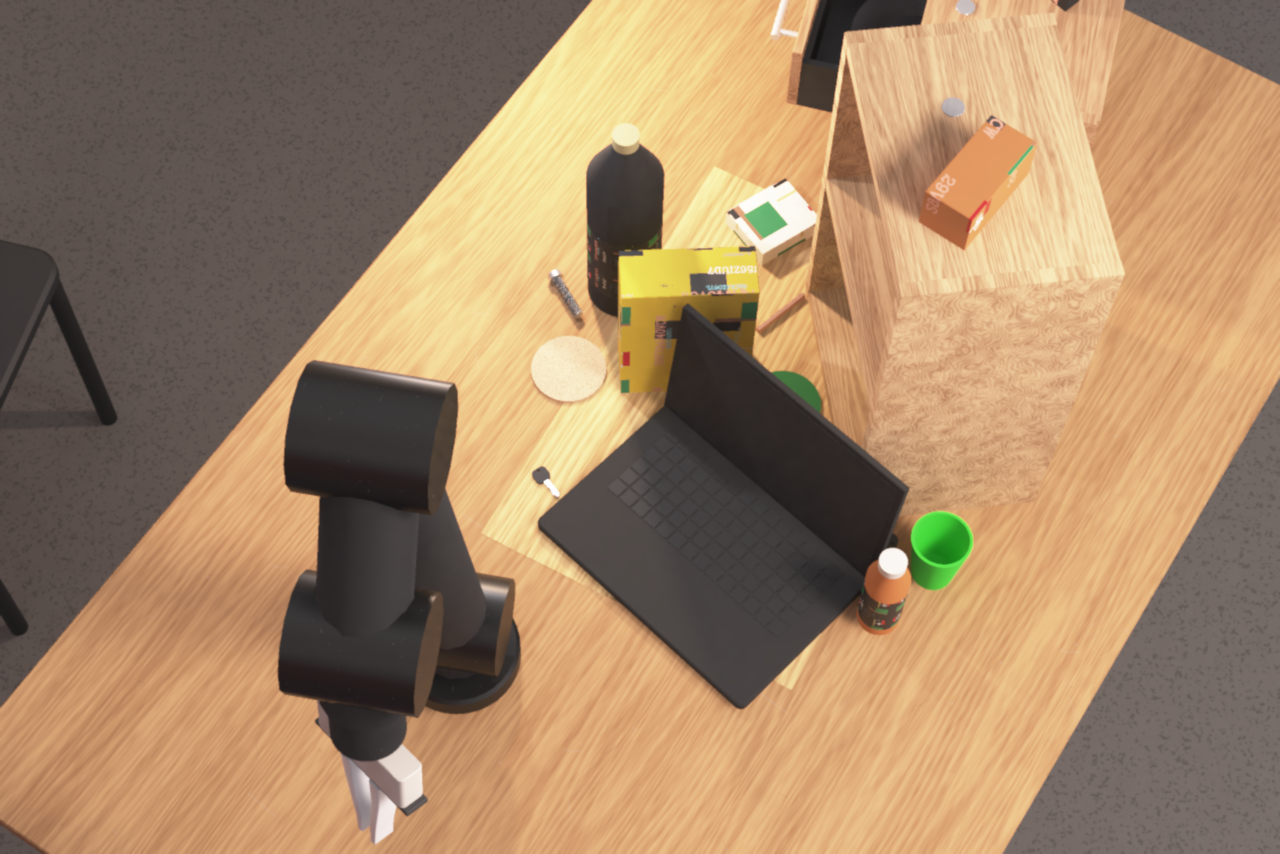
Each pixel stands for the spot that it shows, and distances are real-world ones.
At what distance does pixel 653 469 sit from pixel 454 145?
144.6 cm

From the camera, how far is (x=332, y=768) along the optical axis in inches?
91.45

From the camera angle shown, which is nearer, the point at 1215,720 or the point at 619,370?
the point at 619,370

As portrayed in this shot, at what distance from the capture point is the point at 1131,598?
2.429 metres

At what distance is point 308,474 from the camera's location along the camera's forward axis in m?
1.658

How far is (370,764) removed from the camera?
1889mm

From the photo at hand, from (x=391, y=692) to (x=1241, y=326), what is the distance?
4.269 ft

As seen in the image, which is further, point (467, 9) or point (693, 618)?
point (467, 9)

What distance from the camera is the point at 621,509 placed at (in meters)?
2.459

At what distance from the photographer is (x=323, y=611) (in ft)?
5.718

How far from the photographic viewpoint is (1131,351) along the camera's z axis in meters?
2.580

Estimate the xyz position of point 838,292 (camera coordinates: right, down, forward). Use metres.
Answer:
(0.238, -0.161, 2.595)

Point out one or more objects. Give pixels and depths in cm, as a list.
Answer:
- laptop (730, 517): 245.5 cm

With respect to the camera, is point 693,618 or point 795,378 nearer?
point 693,618

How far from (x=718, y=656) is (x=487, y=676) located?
0.254m

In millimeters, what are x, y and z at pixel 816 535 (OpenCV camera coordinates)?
(200, 123, 2446)

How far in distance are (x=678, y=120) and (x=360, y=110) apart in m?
1.222

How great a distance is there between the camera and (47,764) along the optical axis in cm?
232.1
